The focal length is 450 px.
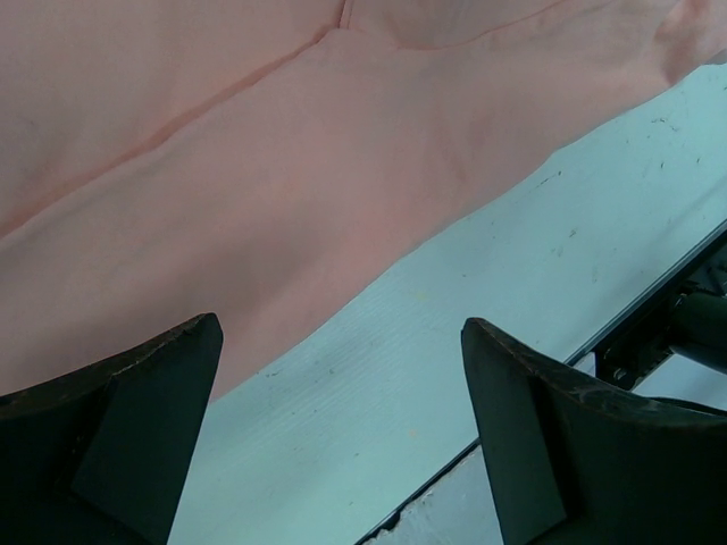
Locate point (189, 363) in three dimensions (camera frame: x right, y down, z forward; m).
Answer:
(-0.047, 0.025, 0.125)

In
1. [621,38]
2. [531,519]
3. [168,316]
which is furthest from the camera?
[621,38]

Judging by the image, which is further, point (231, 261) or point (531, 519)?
point (231, 261)

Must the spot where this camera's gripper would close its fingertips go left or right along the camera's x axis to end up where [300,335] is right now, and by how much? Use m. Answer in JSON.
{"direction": "left", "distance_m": 0.021}

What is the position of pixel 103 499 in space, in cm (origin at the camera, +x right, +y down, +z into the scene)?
(-4.8, 4.2, 8.4)

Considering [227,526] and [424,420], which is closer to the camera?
[227,526]

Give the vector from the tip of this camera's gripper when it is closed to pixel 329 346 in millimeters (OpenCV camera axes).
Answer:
(-8, 20, 83)

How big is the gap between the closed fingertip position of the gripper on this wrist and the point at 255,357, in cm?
7.3

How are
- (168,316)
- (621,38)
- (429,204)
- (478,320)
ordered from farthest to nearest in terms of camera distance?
(621,38)
(429,204)
(168,316)
(478,320)

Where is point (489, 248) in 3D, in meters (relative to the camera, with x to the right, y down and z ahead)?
(0.080, -0.017, 0.267)

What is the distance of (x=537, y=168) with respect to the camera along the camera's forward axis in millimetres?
265

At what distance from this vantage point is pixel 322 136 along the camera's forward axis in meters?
0.190

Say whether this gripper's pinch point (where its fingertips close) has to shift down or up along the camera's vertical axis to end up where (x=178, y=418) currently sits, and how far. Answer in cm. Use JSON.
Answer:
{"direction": "down", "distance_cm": 2.1}

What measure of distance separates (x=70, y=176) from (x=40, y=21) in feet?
0.154

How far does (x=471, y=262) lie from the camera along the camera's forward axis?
26.4 centimetres

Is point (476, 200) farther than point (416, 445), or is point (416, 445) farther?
point (416, 445)

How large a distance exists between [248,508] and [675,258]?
1.309ft

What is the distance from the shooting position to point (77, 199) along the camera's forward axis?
0.505 feet

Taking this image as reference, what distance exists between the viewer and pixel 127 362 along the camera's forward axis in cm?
10.0

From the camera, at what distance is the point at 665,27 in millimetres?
282

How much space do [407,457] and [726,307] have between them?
30.1 centimetres

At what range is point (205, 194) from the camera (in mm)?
174

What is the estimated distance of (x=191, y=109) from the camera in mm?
163

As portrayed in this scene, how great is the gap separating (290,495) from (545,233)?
225mm

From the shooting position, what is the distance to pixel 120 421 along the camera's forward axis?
0.295ft

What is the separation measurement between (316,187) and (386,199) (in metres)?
0.038

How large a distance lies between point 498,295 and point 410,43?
161 mm
